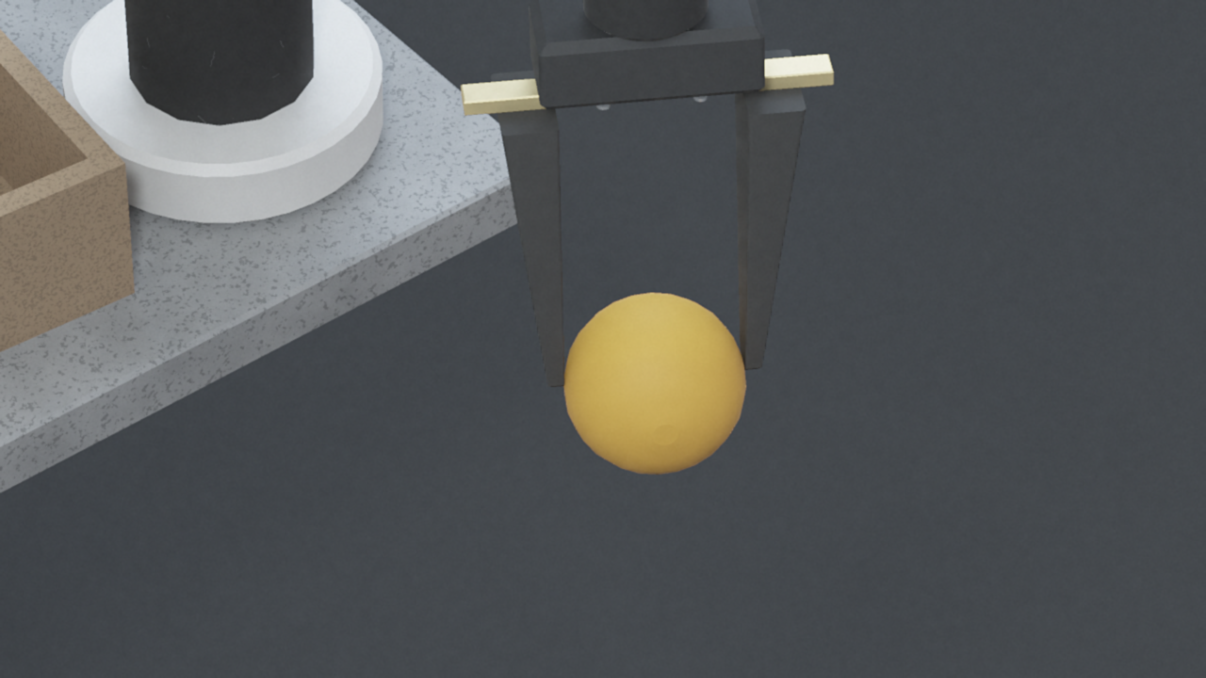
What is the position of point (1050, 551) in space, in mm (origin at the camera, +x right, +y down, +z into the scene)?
(268, 127, 2895)

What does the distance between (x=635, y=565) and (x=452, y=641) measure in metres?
0.12

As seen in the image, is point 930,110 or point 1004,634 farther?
point 930,110

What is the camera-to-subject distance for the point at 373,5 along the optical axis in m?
3.26

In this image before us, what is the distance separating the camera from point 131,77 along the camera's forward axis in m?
2.14

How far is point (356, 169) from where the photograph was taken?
214.7 cm

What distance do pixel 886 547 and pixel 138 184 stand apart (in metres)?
0.88

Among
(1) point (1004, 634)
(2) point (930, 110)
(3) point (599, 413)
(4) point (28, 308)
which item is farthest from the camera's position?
(2) point (930, 110)

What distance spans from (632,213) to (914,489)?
0.983 feet

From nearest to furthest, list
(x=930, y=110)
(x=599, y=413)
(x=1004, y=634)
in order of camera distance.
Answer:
(x=599, y=413) → (x=1004, y=634) → (x=930, y=110)

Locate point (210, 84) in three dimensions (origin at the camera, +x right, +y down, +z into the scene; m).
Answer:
(-0.171, -0.111, 2.108)

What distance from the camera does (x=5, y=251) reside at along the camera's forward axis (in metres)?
2.03

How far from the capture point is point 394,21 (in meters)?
3.25

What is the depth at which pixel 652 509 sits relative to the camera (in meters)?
2.92

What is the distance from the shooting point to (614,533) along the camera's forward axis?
2901mm

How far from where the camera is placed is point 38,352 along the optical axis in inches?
81.43

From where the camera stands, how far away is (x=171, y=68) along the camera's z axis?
210.7 centimetres

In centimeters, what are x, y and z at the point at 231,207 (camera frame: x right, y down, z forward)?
(-16.3, -5.8, 211.8)

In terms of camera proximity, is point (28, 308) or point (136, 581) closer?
point (28, 308)

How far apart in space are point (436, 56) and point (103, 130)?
110.8cm

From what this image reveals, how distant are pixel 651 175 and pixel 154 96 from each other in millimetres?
1034

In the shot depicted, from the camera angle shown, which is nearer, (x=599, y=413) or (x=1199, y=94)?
(x=599, y=413)

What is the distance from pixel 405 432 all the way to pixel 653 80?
1308 mm
